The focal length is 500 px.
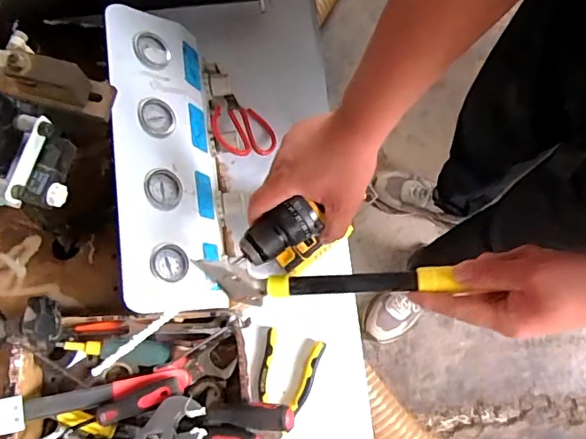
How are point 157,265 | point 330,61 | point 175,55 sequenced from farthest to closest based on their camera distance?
point 330,61 > point 175,55 > point 157,265

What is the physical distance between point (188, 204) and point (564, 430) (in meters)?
1.185

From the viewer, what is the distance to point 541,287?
391 millimetres

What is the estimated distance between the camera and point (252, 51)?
0.803 meters

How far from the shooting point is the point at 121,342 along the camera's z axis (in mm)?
637

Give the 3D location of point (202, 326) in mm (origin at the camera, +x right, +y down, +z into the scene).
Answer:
(-119, 141, 650)

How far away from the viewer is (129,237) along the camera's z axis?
541 mm

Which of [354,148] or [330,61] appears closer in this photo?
[354,148]

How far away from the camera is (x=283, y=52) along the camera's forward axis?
2.687 feet

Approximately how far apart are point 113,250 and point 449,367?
0.892 m

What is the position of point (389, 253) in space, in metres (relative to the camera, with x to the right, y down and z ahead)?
(0.261, 0.092, 1.334)

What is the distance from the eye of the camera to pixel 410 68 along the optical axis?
0.394 m

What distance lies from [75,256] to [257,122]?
1.077ft

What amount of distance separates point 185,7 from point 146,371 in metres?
0.525

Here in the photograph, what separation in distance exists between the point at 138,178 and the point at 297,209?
0.666ft

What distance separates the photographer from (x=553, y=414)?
1.245 m

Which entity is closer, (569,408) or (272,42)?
(272,42)

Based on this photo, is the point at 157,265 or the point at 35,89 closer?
the point at 35,89

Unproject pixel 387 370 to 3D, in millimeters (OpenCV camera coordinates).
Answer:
(237, 379, 1230)

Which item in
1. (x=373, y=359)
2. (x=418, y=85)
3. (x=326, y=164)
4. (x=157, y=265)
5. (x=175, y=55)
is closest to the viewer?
(x=418, y=85)

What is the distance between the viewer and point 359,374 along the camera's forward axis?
0.707 m

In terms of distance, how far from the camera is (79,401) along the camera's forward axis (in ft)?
2.027

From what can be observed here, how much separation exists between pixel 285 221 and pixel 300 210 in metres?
0.018
